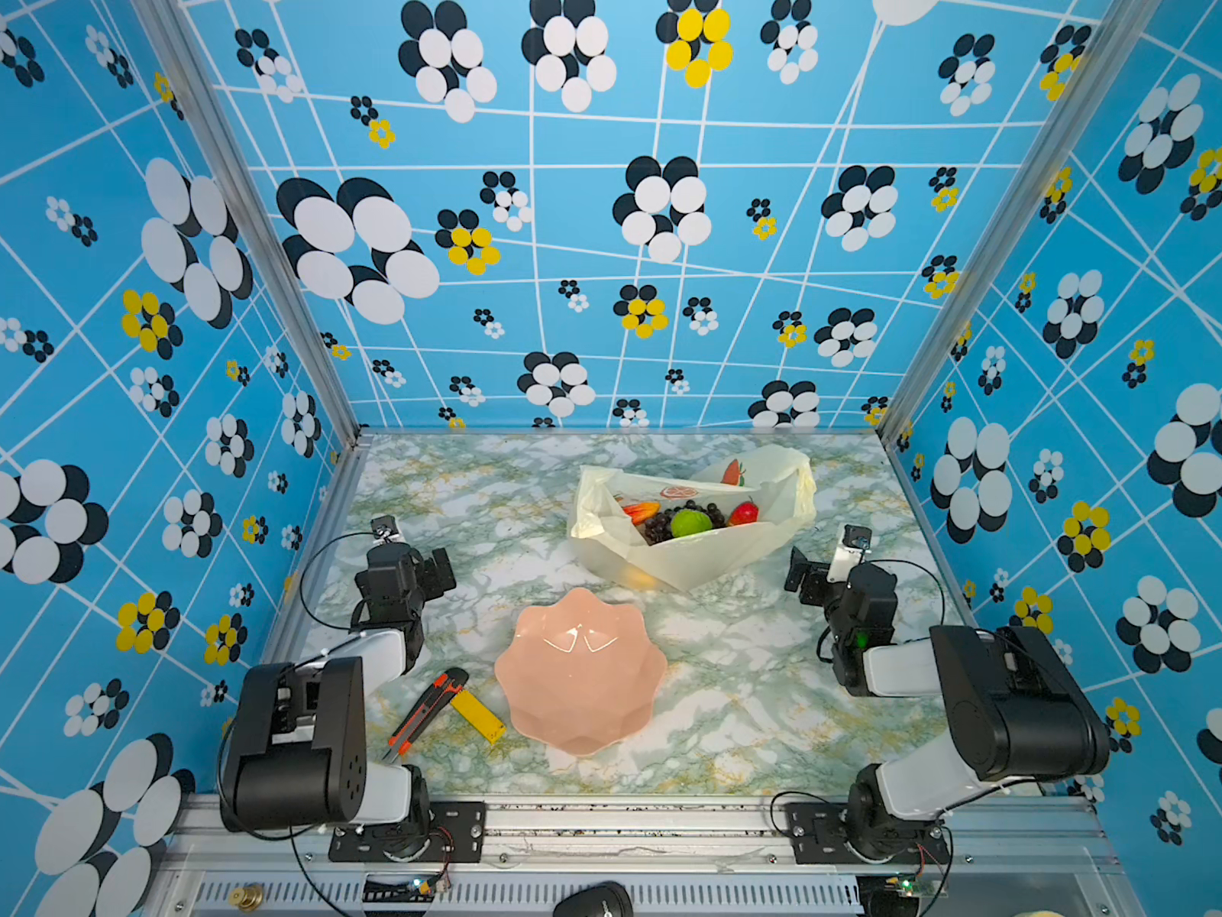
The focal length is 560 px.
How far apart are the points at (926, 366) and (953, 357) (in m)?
0.048
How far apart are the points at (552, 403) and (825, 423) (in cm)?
61.4
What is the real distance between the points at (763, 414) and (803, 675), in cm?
57.2
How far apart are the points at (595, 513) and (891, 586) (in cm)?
39.6
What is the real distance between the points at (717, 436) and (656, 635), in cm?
48.9
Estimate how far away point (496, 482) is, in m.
1.149
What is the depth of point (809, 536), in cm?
106.2
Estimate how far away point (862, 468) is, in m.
1.162
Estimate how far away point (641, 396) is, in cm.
121.6
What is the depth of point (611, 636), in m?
0.912
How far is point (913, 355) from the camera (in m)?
1.116
